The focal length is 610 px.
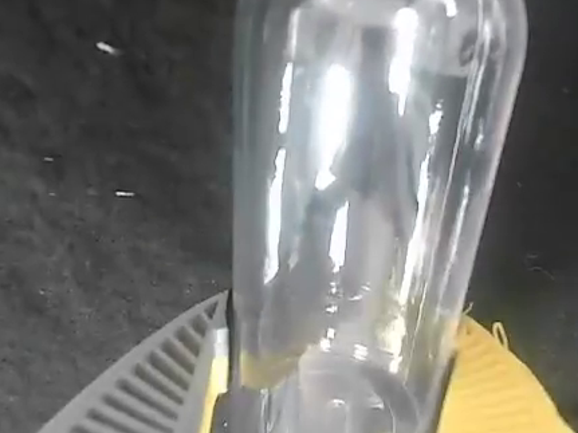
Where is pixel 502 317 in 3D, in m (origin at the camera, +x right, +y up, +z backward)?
(0.051, -0.024, -0.144)

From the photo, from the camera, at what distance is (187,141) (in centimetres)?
12.9

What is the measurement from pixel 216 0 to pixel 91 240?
2.35 inches

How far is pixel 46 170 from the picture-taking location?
133 mm

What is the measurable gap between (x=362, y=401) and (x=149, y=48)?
0.260 ft

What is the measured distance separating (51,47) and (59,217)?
37 millimetres

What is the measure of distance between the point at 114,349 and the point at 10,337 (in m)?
0.025

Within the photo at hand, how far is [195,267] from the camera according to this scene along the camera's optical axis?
140 mm

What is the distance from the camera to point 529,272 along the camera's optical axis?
13.9cm

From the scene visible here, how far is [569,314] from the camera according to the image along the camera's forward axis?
0.143m

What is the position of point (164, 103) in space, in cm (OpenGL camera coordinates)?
(-2.6, 2.3, -12.6)

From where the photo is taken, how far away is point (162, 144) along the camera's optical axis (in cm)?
13.0

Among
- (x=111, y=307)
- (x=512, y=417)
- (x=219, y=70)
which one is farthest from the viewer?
(x=111, y=307)

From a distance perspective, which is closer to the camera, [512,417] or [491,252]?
[512,417]

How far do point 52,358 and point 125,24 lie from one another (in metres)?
0.084

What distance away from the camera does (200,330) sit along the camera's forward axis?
117mm

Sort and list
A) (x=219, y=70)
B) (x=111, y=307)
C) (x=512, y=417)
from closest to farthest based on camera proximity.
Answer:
(x=512, y=417) → (x=219, y=70) → (x=111, y=307)

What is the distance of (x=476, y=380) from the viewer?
10.3 cm

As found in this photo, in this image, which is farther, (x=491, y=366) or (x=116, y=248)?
(x=116, y=248)

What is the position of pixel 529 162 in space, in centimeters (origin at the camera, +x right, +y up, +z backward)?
(5.1, 1.1, -12.9)

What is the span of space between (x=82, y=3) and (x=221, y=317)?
2.61 inches

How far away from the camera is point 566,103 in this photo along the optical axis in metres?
0.124

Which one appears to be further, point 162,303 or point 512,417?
point 162,303
